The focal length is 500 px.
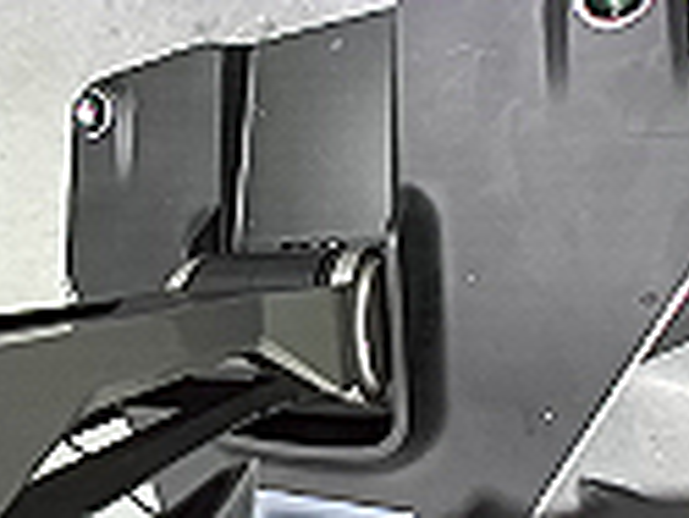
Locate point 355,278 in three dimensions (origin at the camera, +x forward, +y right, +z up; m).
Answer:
(0.350, 0.008, -0.014)

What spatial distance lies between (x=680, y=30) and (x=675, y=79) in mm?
36

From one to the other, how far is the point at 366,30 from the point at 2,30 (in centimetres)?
93.2

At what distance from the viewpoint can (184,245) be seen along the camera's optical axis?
1.706ft

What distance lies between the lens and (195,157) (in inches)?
20.94

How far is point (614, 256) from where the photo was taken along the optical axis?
0.358 meters

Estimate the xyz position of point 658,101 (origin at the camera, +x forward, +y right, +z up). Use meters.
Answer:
(0.357, 0.226, 0.114)

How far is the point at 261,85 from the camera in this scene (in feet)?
1.825

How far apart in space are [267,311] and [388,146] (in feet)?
0.815

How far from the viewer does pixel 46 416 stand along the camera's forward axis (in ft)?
0.537

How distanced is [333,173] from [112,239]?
273 millimetres

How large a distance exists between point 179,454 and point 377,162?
0.323m

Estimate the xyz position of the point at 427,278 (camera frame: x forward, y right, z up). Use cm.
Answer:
(40.0, 6.6, -1.6)

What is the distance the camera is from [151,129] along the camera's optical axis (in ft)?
1.841

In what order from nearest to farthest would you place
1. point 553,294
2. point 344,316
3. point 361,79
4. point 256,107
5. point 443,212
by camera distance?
point 344,316 → point 553,294 → point 443,212 → point 361,79 → point 256,107

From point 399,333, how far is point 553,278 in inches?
4.81

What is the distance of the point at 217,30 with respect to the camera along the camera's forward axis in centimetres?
83.5

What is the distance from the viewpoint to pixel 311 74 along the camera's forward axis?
53.3 cm

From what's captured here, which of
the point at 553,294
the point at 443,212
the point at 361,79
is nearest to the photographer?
the point at 553,294

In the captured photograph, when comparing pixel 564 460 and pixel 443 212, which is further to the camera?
pixel 443 212

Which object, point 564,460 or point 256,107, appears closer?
point 564,460

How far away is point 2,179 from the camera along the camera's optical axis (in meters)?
1.062

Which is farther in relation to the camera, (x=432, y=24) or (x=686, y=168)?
(x=432, y=24)
